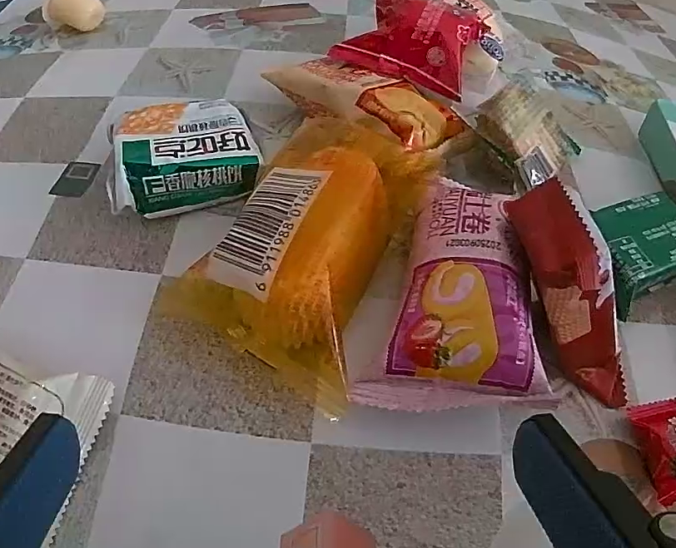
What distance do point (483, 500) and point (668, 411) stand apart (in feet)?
0.281

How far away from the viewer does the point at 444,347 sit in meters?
0.155

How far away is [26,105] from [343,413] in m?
0.263

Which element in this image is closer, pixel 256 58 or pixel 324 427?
pixel 324 427

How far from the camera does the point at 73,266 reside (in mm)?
195

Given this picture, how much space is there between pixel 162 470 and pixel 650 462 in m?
0.177

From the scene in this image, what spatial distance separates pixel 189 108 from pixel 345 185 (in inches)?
3.91

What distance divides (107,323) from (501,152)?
18.6cm

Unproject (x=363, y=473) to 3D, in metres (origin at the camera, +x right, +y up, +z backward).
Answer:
(0.009, -0.065, -0.158)

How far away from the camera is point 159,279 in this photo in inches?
7.69

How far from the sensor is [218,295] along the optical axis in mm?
163

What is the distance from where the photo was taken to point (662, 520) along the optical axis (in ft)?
0.216

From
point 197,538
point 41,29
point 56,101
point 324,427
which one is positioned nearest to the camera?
point 197,538

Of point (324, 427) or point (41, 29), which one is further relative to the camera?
point (41, 29)

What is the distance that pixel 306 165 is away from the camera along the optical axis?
0.593 feet

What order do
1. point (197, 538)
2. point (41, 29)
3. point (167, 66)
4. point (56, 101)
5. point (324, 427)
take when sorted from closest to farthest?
point (197, 538) < point (324, 427) < point (56, 101) < point (167, 66) < point (41, 29)

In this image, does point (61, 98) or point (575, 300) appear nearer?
point (575, 300)

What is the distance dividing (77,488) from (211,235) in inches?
4.58

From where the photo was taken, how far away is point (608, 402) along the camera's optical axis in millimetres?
177

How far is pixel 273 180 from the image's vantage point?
178 millimetres

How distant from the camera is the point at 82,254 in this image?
199 mm

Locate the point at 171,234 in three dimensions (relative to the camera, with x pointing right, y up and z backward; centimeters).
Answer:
(-7.1, 1.7, -21.0)

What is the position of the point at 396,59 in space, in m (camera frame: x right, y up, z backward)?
(0.031, 0.109, -0.243)
